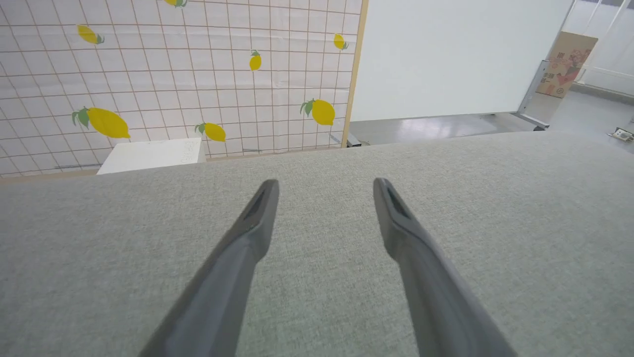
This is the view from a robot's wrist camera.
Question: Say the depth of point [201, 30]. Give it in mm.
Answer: roughly 564 millimetres

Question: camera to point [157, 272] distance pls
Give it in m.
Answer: roughly 0.139 metres

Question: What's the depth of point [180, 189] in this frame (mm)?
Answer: roughly 208 millimetres

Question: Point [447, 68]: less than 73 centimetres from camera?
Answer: no

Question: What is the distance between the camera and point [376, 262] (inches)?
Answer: roughly 6.1 inches

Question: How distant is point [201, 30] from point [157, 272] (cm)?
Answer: roughly 60.2 centimetres

